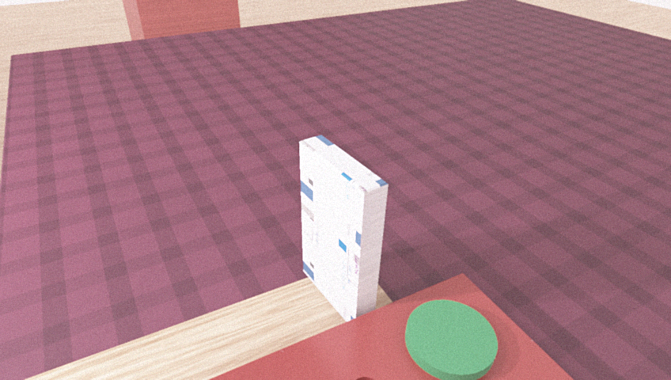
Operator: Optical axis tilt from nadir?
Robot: approximately 55°
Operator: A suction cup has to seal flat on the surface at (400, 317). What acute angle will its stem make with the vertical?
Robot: approximately 0°
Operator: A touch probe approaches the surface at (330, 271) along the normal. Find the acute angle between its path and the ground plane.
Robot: approximately 0°
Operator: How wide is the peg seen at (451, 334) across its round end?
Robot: approximately 4.6 cm
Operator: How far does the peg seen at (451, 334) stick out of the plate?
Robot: approximately 0.6 cm
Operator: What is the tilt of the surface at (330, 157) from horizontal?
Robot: approximately 1°
